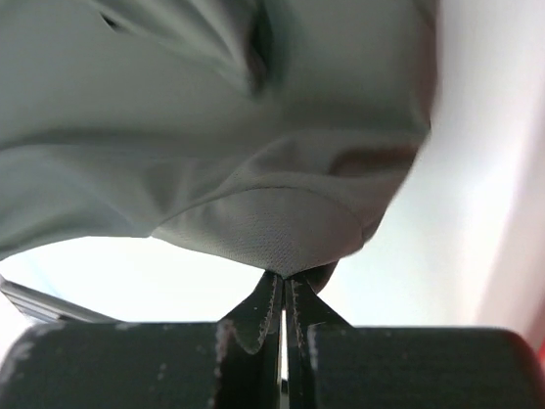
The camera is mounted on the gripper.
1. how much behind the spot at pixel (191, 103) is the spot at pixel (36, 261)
367 millimeters
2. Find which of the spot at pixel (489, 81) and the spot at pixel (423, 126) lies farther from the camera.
The spot at pixel (423, 126)
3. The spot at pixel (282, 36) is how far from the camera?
201 millimeters
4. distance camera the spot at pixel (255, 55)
210 millimeters
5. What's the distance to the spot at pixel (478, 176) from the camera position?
192 millimeters
